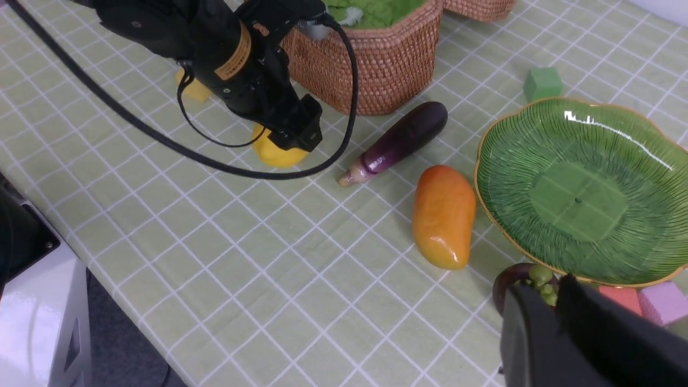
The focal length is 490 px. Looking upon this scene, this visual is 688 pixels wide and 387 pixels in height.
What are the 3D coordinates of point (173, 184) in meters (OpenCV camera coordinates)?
(-0.221, -0.022, 0.598)

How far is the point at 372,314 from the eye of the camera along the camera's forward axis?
0.498 m

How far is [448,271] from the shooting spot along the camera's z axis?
521 mm

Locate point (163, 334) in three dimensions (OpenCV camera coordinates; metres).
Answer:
(-0.193, 0.133, 0.493)

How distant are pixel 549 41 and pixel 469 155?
0.855ft

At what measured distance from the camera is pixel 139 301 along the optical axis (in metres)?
0.513

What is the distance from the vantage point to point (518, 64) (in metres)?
0.703

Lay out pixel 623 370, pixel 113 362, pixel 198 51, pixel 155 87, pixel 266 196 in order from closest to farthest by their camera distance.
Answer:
pixel 623 370 → pixel 198 51 → pixel 266 196 → pixel 155 87 → pixel 113 362

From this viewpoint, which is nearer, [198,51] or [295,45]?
[198,51]

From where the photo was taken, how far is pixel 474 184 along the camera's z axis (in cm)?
58.5

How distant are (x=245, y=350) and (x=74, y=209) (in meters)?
0.281

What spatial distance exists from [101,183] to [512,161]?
0.503 meters

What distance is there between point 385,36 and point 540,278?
30.1cm

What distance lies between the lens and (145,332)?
496 mm

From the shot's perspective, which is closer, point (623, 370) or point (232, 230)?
point (623, 370)

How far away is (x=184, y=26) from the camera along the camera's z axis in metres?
0.327

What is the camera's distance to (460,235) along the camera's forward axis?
0.491 metres

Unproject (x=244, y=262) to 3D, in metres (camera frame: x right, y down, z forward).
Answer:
(-0.120, 0.066, 0.535)

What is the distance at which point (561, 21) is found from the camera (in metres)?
0.753

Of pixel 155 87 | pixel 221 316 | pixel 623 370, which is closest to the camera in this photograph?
pixel 623 370

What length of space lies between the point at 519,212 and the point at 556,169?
3.30 inches

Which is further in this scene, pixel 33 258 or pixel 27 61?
pixel 27 61

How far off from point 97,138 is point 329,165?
32.5 cm
